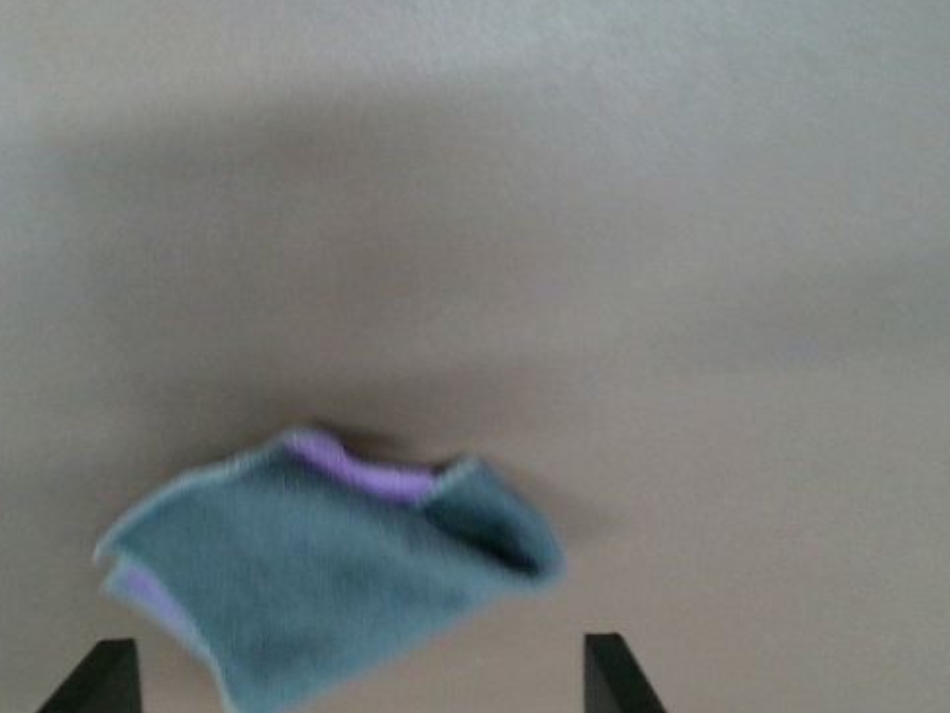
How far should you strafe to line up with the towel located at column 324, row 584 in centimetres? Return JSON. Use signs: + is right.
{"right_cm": -2.8}

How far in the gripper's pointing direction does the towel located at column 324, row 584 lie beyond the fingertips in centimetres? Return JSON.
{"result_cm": 16.7}

